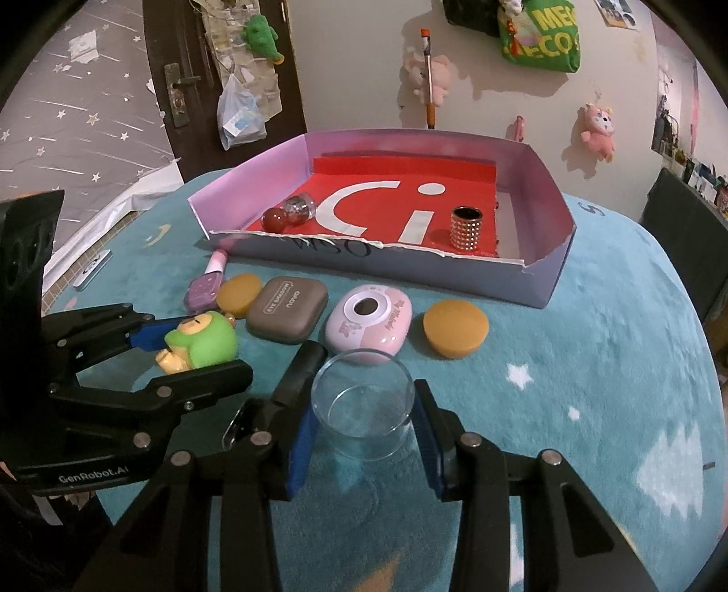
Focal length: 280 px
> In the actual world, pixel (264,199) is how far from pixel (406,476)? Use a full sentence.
The straight-line distance between pixel (264,199) and pixel (406,476) is 32.9 cm.
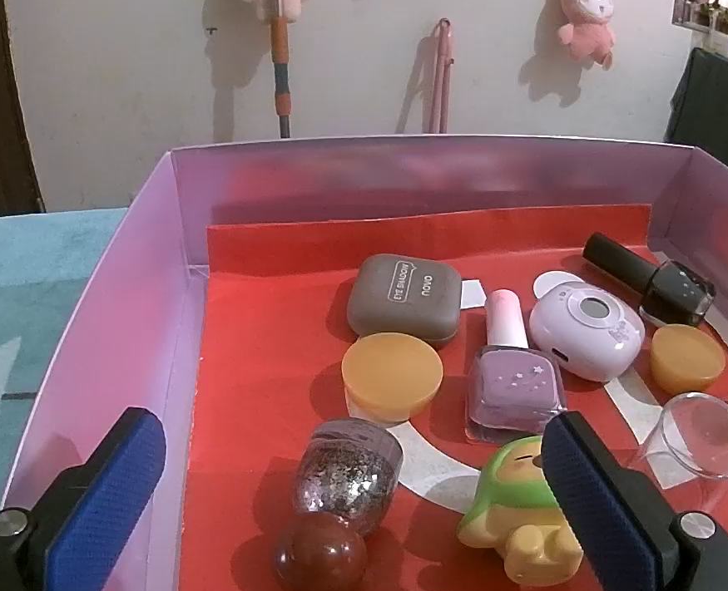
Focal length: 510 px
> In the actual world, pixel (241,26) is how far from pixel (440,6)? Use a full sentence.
The straight-line distance between pixel (241,26) and pixel (440,6) is 46.0 cm.
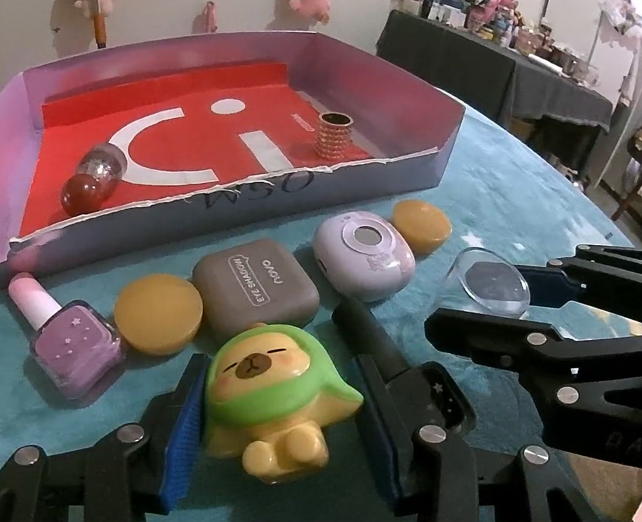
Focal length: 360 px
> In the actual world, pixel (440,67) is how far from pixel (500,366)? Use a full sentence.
The straight-line distance between pixel (440,67) and pixel (500,366) is 134.9 cm.
